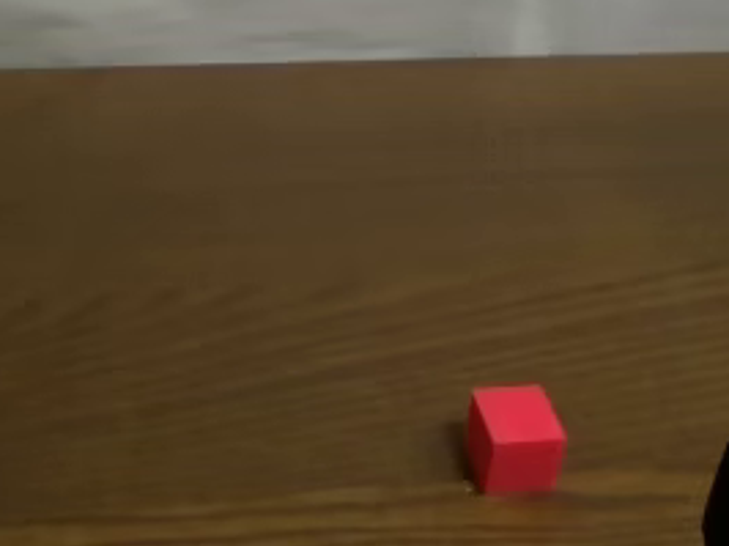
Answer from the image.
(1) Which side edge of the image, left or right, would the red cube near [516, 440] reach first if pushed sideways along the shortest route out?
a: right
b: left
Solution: a
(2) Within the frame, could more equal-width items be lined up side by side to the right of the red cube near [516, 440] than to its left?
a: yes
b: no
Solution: b
